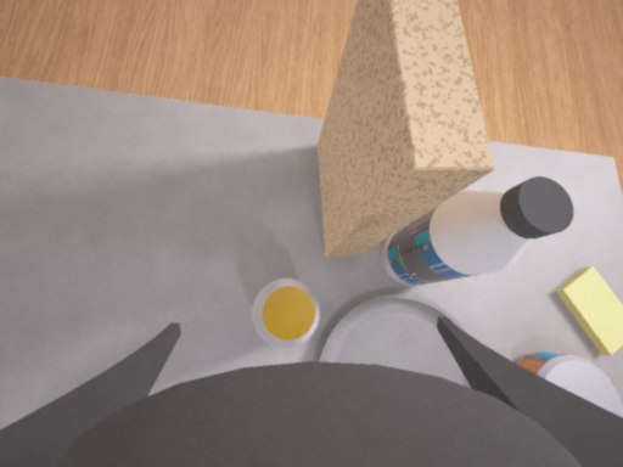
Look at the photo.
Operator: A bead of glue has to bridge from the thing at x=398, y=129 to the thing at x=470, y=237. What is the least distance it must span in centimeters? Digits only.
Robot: 2.4
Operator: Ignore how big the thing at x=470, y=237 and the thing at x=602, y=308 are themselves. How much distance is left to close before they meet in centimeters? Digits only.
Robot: 12.9
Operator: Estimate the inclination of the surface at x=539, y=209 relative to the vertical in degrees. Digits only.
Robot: 90
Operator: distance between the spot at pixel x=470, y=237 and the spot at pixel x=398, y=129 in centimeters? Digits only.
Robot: 9.3
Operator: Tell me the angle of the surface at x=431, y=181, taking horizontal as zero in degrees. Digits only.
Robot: 90
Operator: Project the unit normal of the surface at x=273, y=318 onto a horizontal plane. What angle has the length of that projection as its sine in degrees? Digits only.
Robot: 0
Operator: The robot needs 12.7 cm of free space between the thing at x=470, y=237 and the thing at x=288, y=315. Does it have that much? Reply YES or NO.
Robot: NO
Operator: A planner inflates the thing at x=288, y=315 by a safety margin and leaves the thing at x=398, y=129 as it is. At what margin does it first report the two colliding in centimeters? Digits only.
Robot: 4.1
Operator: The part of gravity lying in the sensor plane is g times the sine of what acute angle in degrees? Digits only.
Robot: 16
